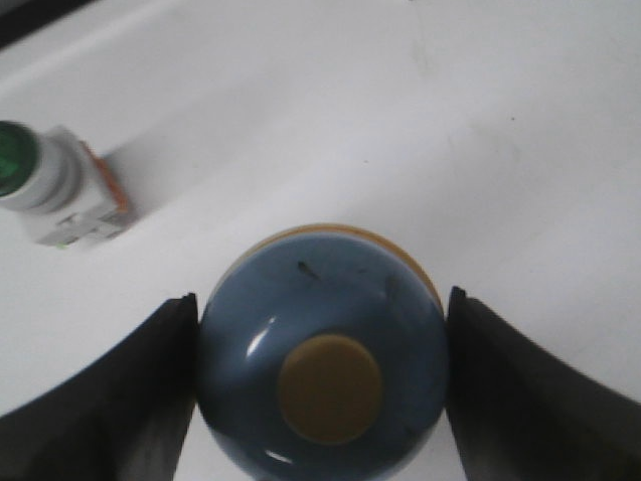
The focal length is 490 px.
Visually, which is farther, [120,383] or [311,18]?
[311,18]

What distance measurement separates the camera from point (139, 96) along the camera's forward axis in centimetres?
24.3

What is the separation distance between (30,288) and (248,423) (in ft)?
0.572

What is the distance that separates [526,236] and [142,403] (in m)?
0.201

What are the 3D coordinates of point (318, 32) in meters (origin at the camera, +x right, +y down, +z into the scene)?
(-0.001, -0.108, 0.253)

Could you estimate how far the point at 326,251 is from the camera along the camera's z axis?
104 millimetres

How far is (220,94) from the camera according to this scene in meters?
0.245

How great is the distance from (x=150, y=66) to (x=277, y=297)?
0.634 feet

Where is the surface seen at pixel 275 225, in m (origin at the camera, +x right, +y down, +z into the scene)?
(-0.022, -0.007, 0.235)

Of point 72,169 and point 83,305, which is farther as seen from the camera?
point 83,305

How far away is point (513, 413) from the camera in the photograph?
85mm

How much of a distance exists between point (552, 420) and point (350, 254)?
4.7 cm

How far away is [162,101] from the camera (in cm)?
24.3

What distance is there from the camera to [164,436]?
98 millimetres

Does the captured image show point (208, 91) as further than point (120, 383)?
Yes

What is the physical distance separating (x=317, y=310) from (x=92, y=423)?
4.2 cm

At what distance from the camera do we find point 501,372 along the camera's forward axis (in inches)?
3.49

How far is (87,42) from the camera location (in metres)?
0.246

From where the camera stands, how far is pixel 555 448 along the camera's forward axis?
0.073 metres

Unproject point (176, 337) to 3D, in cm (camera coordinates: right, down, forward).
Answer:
(-3.0, 2.0, 10.3)

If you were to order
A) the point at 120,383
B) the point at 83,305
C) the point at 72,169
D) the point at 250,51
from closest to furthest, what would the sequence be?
1. the point at 120,383
2. the point at 72,169
3. the point at 83,305
4. the point at 250,51

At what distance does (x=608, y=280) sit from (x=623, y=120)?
0.083 meters

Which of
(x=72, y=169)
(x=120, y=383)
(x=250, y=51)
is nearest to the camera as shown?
(x=120, y=383)
